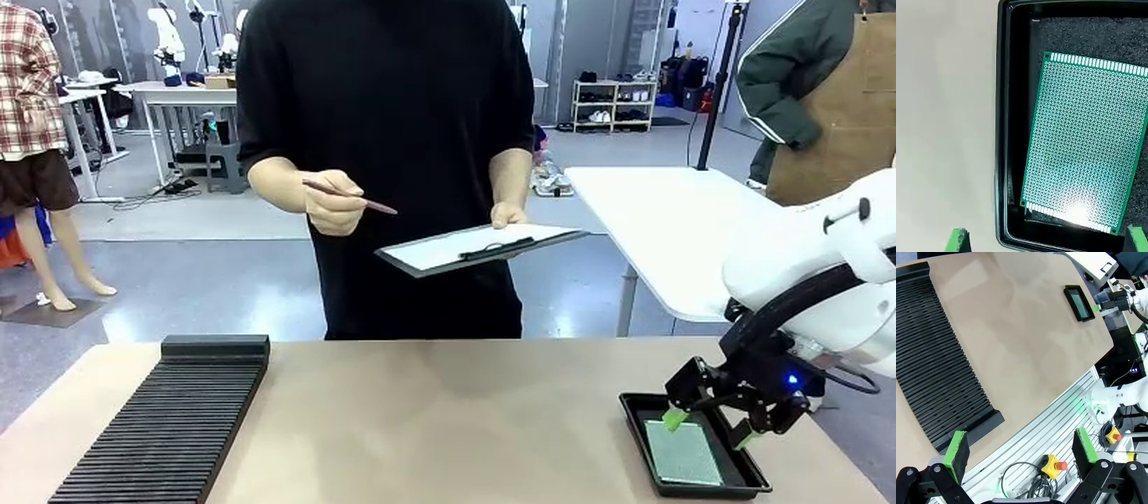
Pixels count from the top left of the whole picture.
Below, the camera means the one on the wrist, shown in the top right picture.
(1) open gripper how much for the PCB at (x=1091, y=141) (centimetres)?
Solution: In reality, the PCB at (x=1091, y=141) is 7.9 centimetres wide.
(2) how long is the PCB at (x=1091, y=141)
Answer in centimetres.
Solution: In the real world, the longest dimension of the PCB at (x=1091, y=141) is about 12.2 centimetres.
